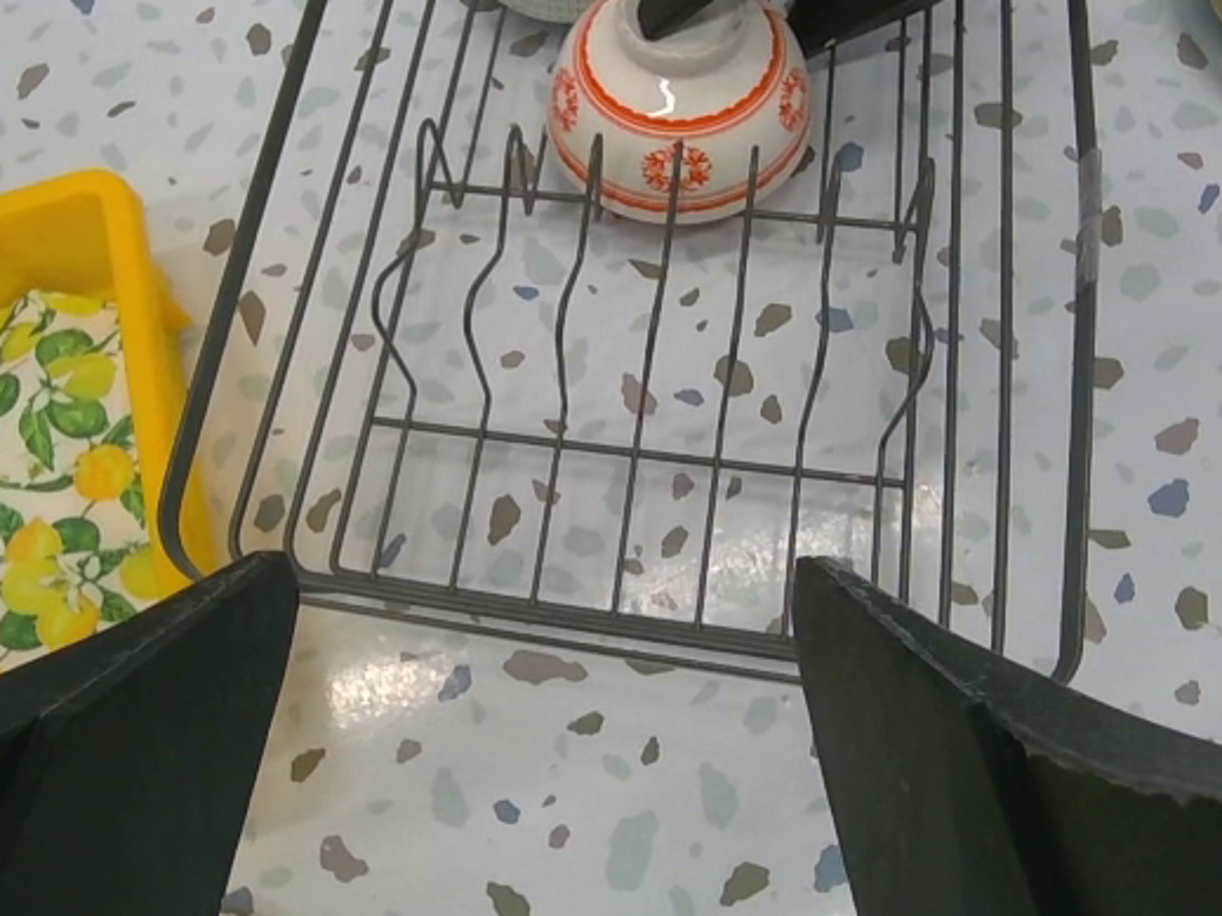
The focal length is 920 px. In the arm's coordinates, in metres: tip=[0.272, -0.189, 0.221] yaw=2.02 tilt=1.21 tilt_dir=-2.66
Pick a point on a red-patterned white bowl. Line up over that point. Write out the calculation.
Red-patterned white bowl: at (721, 88)
Where the gripper would land: (605, 692)
Offset right in the picture ≈ 0.049 m
Offset up in the picture ≈ 0.210 m
Picture right, in the arm's axes = (cos(yaw), sin(yaw)) = (cos(2.02), sin(2.02)) = (-0.434, 0.901)
Picture up, in the arm's axes = (-sin(yaw), cos(yaw)) = (-0.901, -0.434)
Move = offset right × picture right + offset up × picture up = 0.049 × (-0.434, 0.901) + 0.210 × (-0.901, -0.434) = (-0.210, -0.047) m
Goal = tip + move = (0.272, -0.189) + (-0.210, -0.047) = (0.062, -0.236) m
Distance to move = √((-0.210)² + (-0.047)²) = 0.215 m
Lined up before the move (within 0.02 m)? 0.215 ≥ 0.02, so no
